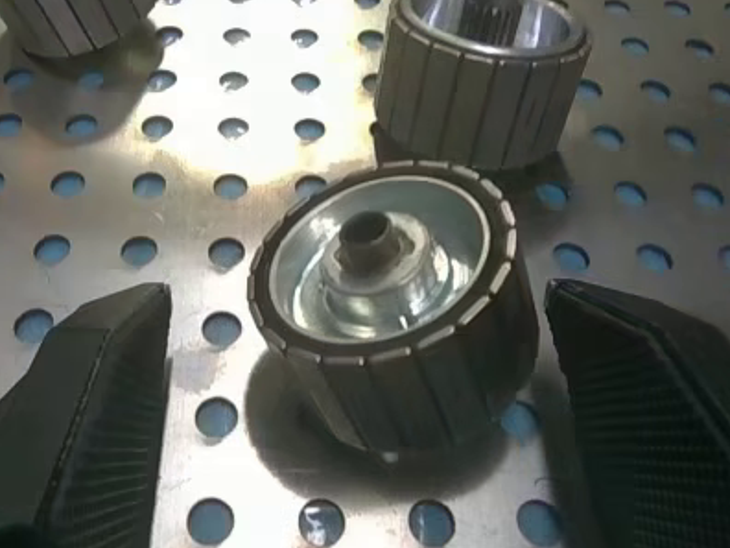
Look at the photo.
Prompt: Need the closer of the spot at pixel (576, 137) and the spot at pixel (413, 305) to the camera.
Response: The spot at pixel (413, 305).

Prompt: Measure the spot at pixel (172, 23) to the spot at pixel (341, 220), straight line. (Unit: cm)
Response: ~8.3 cm.

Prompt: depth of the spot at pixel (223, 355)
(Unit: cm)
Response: ~11.0 cm.

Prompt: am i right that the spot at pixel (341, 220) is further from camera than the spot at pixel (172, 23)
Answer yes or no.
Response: No.

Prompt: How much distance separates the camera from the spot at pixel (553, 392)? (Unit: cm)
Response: ~11.2 cm.

